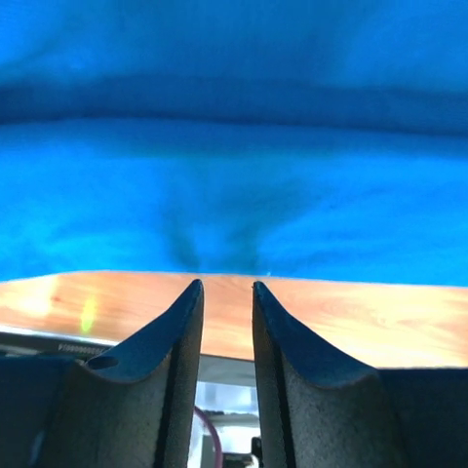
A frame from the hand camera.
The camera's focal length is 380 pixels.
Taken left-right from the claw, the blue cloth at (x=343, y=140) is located 2.8 centimetres right.
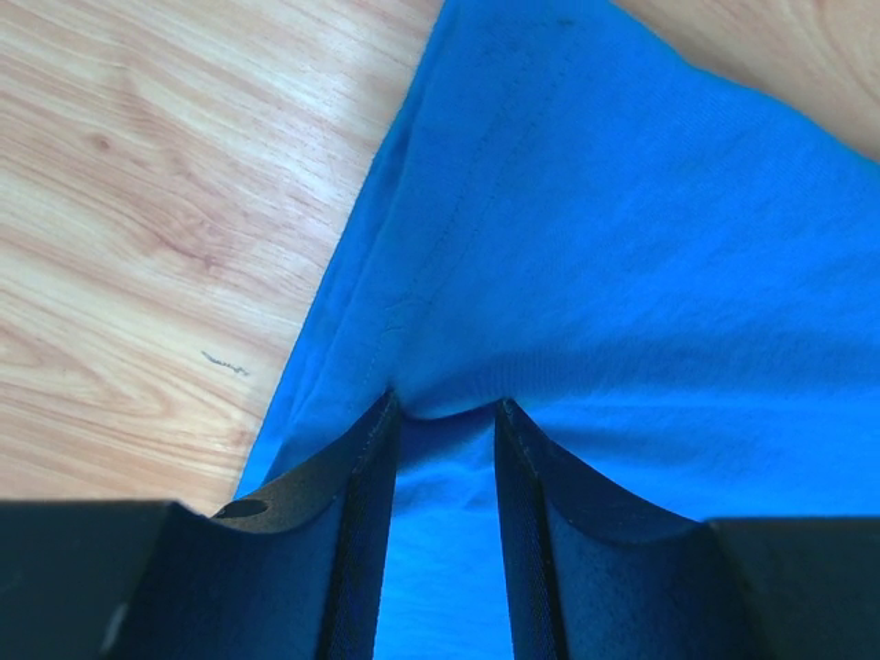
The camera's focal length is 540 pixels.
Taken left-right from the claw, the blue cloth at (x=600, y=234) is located 3.6 centimetres right.
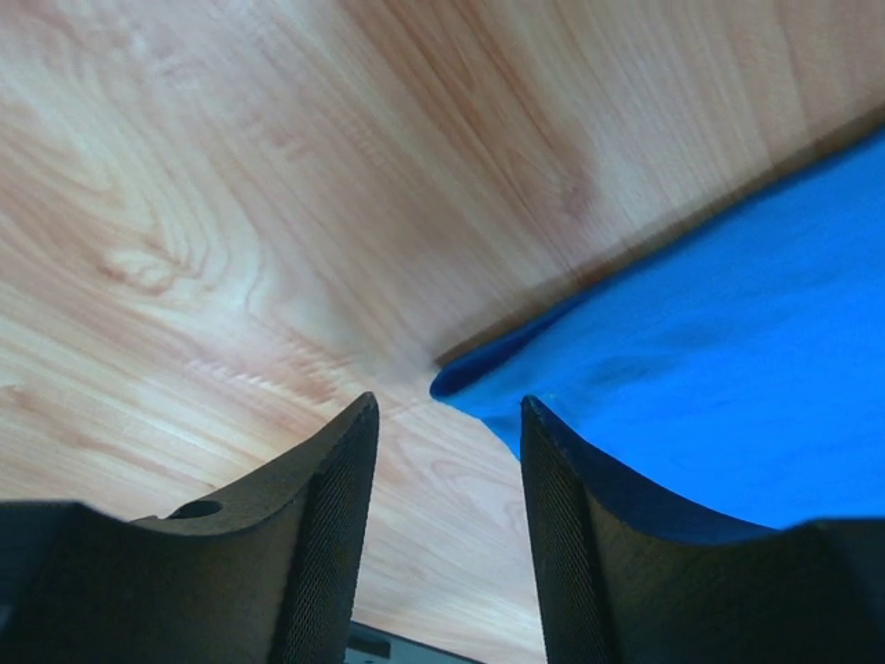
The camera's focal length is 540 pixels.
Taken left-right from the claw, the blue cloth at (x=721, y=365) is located 7.6 centimetres right.
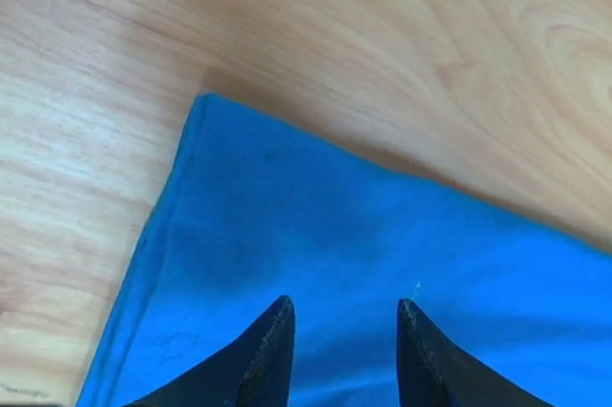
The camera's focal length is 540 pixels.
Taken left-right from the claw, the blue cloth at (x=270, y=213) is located 2.1 centimetres left.
